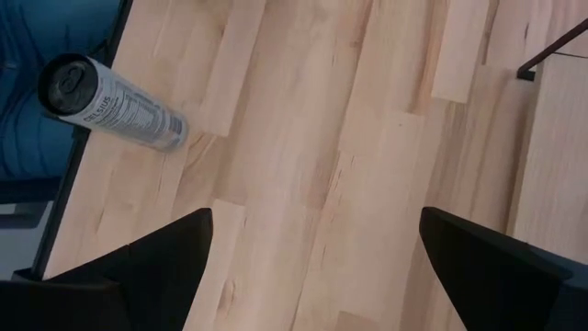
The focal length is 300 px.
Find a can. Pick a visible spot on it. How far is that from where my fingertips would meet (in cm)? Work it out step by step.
Where the fingertips would meet: pixel (321, 218), depth ~ 10.9 cm
Can: pixel (88, 97), depth ~ 24.1 cm
Forward = object depth - fingertip depth = 24.1 - 10.9 = 13.2 cm
Right of the fingertips ~ -17.7 cm
Down from the fingertips ~ -7.6 cm
Straight-line distance = sqrt(forward**2 + right**2 + down**2) = sqrt(13.2**2 + (-17.7)**2 + (-7.6)**2) = 23.4 cm
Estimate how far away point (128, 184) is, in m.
0.394
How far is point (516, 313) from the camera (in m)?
0.068
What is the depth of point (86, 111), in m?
0.243
